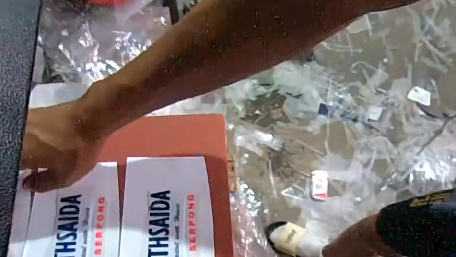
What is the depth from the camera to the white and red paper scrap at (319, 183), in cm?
131.2
